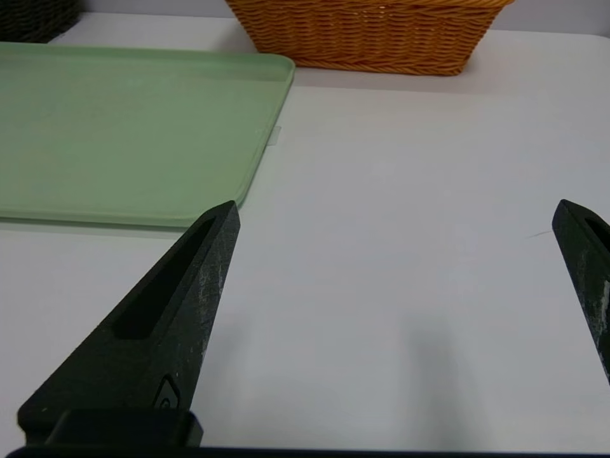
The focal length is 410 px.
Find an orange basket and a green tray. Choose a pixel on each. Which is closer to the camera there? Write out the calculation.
Orange basket: at (413, 37), depth: about 40.2 cm
Green tray: at (111, 135), depth: about 33.6 cm
Comparison: 33.6 < 40.2
Closer to the camera: green tray
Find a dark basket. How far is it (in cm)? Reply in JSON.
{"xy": [29, 21], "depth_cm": 45.8}
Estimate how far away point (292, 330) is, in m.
0.212
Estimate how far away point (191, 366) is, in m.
0.086
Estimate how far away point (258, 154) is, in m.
0.316
